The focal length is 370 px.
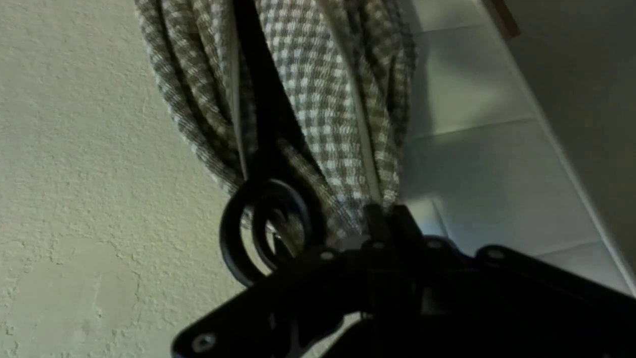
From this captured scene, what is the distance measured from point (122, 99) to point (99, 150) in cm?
5.4

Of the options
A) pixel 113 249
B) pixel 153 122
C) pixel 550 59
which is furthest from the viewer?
pixel 550 59

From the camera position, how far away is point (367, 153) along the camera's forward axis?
18.6cm

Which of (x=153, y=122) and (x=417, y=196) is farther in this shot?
(x=153, y=122)

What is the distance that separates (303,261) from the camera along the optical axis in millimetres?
117

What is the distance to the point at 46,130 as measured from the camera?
322 millimetres

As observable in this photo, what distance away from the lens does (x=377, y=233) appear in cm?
13.9

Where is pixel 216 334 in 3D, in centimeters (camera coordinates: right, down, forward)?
(-2.4, 3.6, 8.6)

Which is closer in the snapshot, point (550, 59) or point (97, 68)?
point (97, 68)

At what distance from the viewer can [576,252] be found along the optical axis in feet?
0.862

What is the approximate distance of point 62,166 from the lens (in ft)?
1.008

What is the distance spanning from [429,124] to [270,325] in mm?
252

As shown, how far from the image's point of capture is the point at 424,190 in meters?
0.282

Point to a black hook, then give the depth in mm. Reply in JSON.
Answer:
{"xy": [231, 234], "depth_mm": 187}

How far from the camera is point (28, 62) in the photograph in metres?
0.352

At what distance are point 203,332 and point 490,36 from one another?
1.185 feet

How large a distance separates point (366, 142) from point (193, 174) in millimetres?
175

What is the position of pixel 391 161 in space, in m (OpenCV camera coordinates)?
(0.036, -0.008, 0.182)
